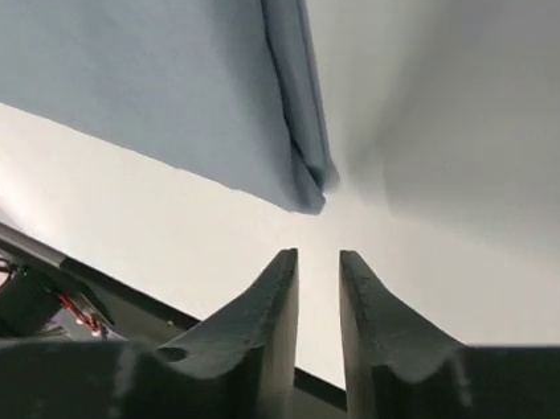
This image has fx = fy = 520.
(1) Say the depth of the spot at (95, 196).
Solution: 12.8 inches.
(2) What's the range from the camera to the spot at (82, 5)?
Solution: 7.2 inches.
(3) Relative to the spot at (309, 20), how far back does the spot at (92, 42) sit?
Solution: It's 2.3 inches farther away.
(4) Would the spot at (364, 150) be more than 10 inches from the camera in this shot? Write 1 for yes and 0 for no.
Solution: 0
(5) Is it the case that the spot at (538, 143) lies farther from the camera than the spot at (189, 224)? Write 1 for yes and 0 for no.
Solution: 0
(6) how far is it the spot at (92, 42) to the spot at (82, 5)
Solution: My estimate is 0.6 inches.
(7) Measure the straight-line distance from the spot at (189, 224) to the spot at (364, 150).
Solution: Just about 5.4 inches.
